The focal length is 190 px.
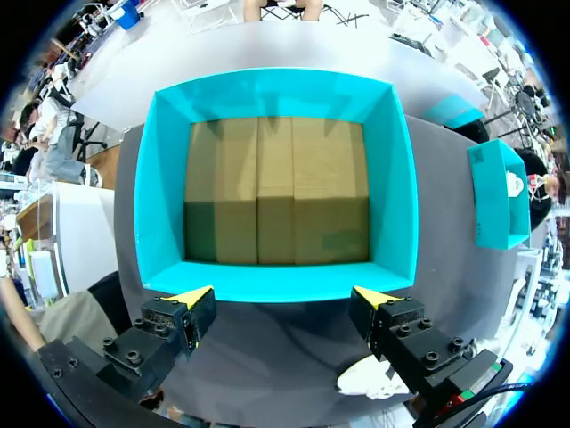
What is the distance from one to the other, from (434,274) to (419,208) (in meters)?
0.18

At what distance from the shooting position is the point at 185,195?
1.079ft

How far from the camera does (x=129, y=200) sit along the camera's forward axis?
334 mm

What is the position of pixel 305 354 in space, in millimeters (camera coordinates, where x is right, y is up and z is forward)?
(50, -303, 340)

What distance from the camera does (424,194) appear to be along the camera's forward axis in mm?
340

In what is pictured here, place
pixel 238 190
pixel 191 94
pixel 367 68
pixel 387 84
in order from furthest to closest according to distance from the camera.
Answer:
pixel 367 68 → pixel 238 190 → pixel 191 94 → pixel 387 84

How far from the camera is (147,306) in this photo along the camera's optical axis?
6.1 centimetres

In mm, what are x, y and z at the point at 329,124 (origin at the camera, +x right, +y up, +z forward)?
(91, 184, 329)

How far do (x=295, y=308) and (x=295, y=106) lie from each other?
0.38 metres

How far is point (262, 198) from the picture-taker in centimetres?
33.0

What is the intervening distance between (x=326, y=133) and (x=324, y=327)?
390 millimetres

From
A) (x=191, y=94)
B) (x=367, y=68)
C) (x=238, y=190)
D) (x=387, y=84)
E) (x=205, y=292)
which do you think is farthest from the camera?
(x=367, y=68)

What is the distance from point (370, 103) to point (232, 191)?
0.29 meters

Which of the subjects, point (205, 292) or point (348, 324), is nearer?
point (205, 292)

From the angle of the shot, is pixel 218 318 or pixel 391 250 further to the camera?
pixel 218 318

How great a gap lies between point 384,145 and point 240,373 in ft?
1.87

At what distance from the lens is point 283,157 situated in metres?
0.33

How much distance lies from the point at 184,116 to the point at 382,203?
399mm

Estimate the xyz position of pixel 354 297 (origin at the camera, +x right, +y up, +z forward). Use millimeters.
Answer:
(42, -47, 99)

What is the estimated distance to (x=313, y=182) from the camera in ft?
1.08

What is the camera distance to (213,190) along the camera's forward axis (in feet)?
1.08

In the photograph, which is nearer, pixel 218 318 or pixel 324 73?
pixel 324 73

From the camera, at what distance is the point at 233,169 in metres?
0.33
